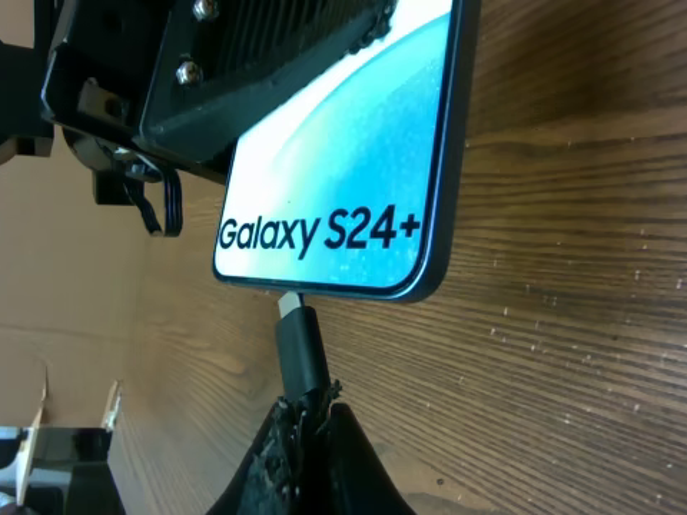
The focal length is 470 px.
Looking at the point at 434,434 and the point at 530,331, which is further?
the point at 434,434

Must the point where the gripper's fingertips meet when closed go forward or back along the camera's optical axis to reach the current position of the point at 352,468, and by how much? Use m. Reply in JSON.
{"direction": "back", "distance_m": 0.030}

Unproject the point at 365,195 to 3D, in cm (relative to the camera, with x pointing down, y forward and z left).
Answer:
(-1.3, 9.8, -0.5)

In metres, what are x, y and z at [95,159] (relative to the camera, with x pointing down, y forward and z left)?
(-0.049, 0.227, 0.125)

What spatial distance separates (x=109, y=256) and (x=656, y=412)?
795mm

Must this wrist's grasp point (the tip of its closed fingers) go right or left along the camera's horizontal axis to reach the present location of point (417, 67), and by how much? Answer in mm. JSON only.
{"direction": "right", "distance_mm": 19}

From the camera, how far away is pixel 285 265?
0.111 metres

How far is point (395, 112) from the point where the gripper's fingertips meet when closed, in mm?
66

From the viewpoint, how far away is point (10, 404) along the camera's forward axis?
704 millimetres

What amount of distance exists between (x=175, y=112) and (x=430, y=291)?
0.095 meters

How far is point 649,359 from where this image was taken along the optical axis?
0.527 feet

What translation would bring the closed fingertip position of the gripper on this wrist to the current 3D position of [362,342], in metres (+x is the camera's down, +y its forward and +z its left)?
(0.017, 0.189, -0.016)

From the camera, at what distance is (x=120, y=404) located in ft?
2.531

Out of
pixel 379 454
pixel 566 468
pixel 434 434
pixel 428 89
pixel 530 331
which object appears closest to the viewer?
pixel 428 89

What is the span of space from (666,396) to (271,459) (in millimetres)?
146

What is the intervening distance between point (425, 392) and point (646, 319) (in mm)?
107

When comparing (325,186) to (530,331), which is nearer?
(325,186)

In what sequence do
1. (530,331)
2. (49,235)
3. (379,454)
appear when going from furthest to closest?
(49,235), (379,454), (530,331)

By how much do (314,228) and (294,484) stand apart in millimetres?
58

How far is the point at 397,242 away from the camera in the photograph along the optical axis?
9.0 centimetres

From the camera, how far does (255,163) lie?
130 millimetres

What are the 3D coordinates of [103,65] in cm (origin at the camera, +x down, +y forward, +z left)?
(-6.1, 14.3, 7.6)

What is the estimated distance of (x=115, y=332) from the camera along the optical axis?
0.785m

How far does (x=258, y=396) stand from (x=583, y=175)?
29.1 centimetres

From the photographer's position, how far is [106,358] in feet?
2.561

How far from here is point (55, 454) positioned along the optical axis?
3.550 meters
